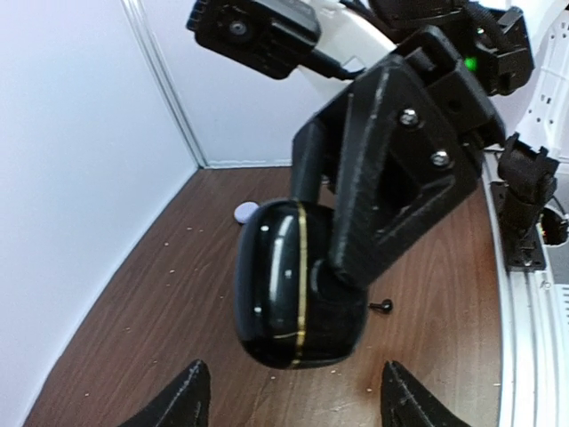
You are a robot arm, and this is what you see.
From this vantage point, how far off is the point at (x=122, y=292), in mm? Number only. 518
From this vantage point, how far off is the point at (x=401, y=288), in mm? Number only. 385
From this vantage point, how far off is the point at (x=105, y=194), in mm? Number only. 570
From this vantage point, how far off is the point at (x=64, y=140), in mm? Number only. 467
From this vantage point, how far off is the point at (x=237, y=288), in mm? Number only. 84
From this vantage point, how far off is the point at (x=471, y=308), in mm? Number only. 331
